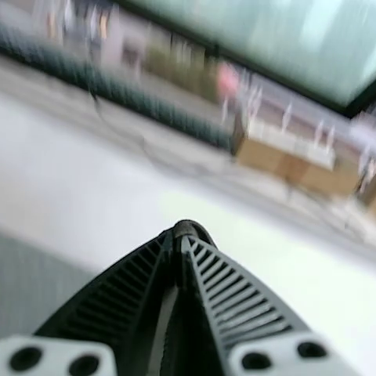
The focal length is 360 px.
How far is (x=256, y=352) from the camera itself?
0.07m

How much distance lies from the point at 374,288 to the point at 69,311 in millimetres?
610

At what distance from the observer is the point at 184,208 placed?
54.4cm

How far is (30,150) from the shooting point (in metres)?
0.53

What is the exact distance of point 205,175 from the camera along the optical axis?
0.52 meters

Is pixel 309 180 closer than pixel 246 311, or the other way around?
pixel 246 311

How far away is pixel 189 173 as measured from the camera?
518mm

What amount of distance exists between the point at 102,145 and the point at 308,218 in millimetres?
323

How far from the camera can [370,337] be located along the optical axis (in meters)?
0.63

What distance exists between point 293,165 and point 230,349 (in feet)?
1.46

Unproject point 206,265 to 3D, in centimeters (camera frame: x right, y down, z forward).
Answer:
(0.6, 2.4, 11.0)

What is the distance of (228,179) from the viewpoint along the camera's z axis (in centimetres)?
52.1

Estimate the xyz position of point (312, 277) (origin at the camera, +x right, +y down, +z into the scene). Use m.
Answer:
(0.202, 0.146, 0.583)

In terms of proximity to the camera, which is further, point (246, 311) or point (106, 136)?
point (106, 136)

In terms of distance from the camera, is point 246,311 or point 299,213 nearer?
point 246,311

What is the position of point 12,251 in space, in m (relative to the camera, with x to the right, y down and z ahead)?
(-0.275, 0.099, 0.563)

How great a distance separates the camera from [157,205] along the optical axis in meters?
0.55

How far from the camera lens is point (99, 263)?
0.60 meters

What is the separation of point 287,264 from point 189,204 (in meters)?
0.19

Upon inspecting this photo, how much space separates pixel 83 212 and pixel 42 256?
0.10m
